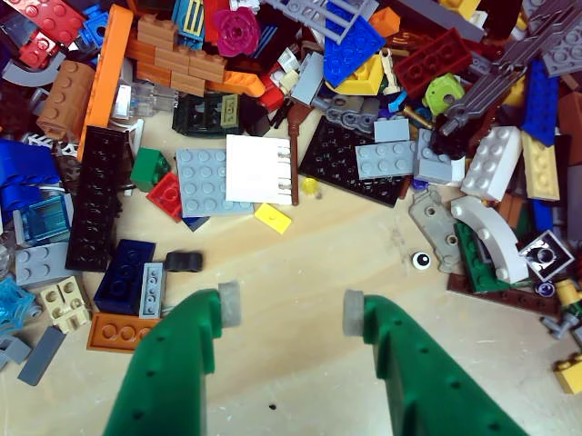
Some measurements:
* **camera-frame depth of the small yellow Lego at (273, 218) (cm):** 19.4
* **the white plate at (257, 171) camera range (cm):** 19.2
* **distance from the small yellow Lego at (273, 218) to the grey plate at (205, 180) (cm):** 4.7
